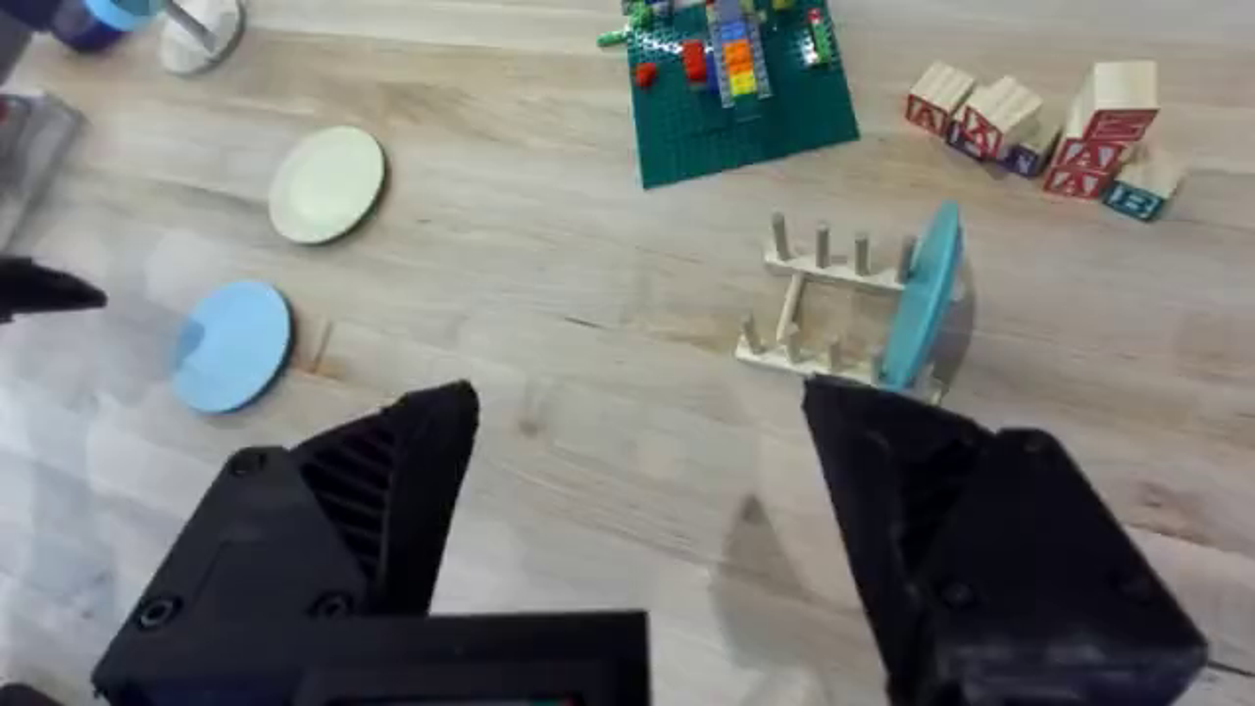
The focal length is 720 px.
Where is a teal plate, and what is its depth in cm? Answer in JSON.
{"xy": [924, 295], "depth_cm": 36.6}
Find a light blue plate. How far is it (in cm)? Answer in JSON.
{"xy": [234, 344], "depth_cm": 59.8}
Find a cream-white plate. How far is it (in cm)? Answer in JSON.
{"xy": [330, 185], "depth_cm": 62.8}
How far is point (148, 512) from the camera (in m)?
0.571
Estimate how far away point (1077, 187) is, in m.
0.444
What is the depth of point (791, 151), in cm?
51.7
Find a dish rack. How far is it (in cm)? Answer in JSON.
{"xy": [824, 295], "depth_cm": 47.7}
